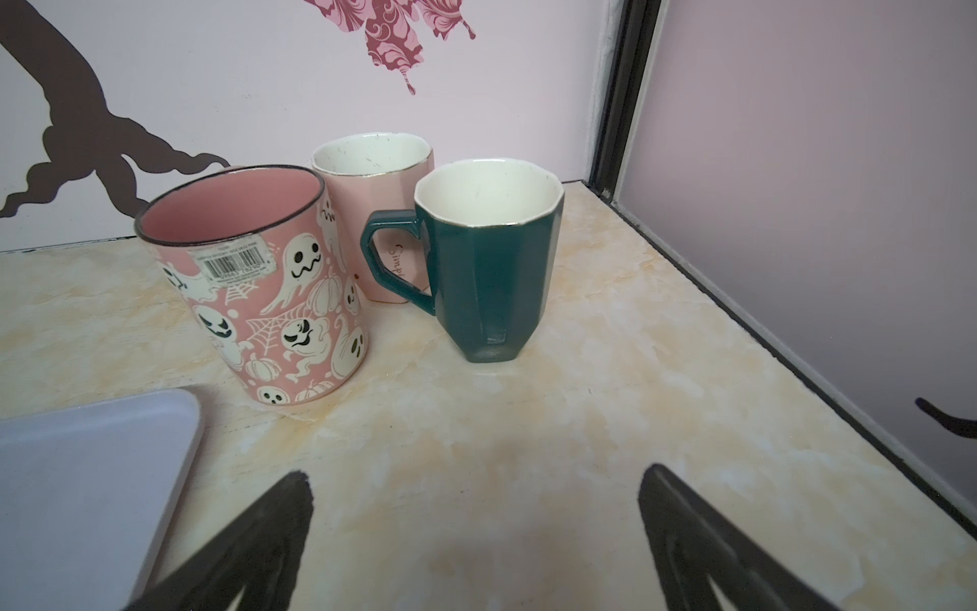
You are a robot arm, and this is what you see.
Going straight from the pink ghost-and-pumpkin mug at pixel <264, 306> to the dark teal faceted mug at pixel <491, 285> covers 12.1 cm.
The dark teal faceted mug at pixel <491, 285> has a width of 10.4 cm.
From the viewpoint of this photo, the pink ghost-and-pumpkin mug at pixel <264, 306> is 17.7 cm away.
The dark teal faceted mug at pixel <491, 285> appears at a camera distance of 19.8 cm.
